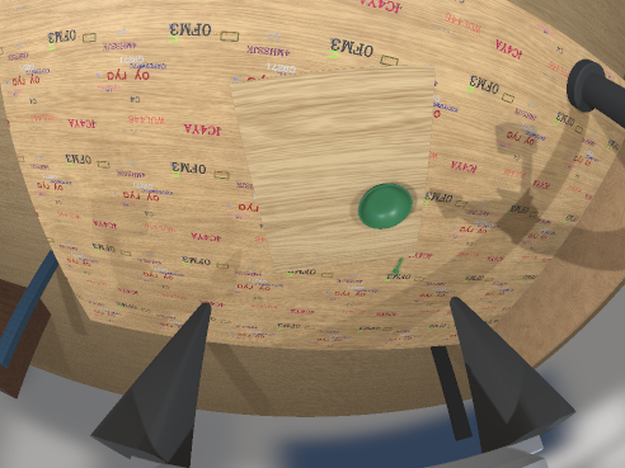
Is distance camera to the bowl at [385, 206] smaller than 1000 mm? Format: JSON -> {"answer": true}
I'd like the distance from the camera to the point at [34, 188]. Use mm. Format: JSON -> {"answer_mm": 415}
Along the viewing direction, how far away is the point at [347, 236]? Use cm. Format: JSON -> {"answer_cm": 52.5}
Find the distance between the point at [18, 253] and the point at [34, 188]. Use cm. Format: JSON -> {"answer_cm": 221.9}
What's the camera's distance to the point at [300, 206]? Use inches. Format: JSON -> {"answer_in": 18.8}
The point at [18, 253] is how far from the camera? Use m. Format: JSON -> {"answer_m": 1.699}
